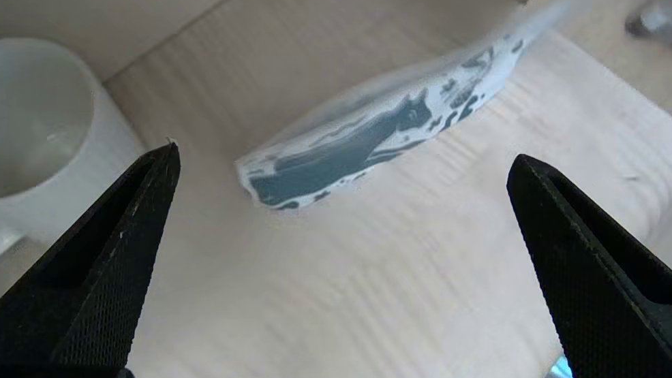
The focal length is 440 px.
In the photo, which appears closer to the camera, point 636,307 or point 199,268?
point 636,307

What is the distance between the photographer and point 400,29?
1.150 feet

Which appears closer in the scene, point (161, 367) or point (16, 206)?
point (16, 206)

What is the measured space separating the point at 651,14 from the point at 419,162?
1.409 meters

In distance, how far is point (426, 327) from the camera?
0.942 ft

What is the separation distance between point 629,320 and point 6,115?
27.6 centimetres

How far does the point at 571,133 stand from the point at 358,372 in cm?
23.1

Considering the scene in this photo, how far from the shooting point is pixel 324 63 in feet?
1.100

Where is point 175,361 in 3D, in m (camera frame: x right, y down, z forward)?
(-0.093, 0.100, 0.254)

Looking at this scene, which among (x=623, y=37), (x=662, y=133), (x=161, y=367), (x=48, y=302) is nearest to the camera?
(x=48, y=302)

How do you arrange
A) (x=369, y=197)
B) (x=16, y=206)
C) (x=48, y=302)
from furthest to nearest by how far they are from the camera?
(x=369, y=197) > (x=16, y=206) > (x=48, y=302)

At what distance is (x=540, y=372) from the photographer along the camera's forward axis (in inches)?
11.14

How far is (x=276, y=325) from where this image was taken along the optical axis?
10.65 inches

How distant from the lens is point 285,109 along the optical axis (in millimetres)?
319

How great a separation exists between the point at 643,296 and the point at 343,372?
21.9cm

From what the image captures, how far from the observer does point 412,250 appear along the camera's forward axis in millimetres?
298

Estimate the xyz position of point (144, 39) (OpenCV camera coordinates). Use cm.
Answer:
(-14.5, -11.3, 32.2)

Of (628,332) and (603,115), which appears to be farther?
(603,115)

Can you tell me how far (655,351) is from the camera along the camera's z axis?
69 millimetres

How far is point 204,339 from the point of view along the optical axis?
26.1 centimetres

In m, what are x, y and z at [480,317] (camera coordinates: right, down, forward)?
(0.093, 0.083, 0.295)

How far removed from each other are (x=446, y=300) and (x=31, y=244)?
26.3cm

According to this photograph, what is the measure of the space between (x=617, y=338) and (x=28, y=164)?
0.282m
